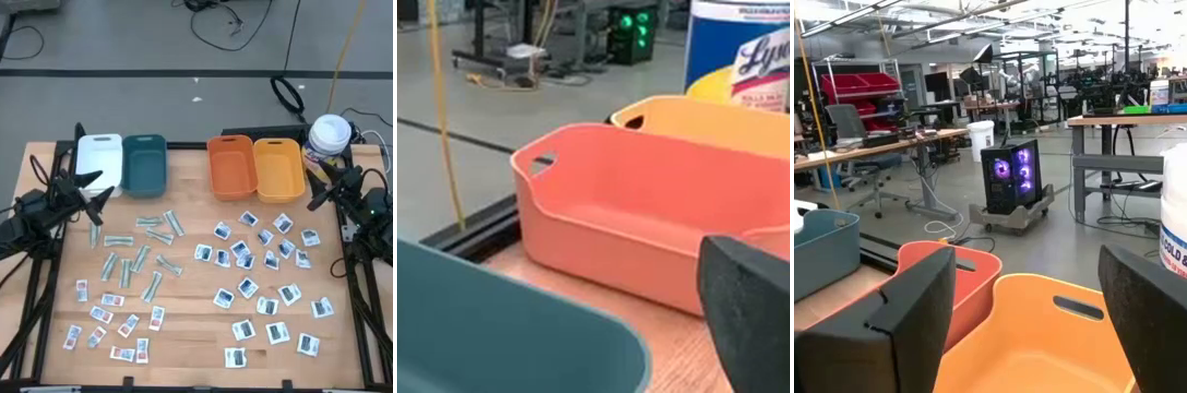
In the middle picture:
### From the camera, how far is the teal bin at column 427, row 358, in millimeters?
Roughly 343 millimeters.

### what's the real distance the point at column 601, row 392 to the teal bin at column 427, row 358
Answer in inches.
Looks like 4.0 inches.

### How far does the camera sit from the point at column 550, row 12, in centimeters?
It's roughly 404.2 centimeters from the lens.

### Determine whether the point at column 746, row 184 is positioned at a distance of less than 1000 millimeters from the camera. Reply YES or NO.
YES.

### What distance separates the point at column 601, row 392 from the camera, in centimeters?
I'd estimate 30.0 centimeters.

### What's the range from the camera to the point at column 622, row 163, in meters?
Somewhere near 0.571 meters.

